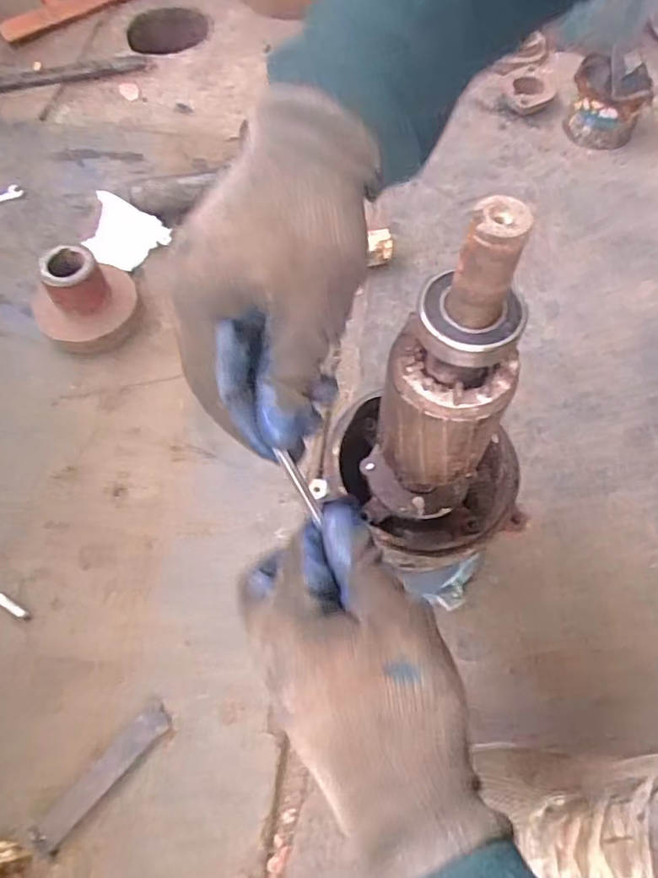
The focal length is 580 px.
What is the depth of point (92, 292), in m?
0.617
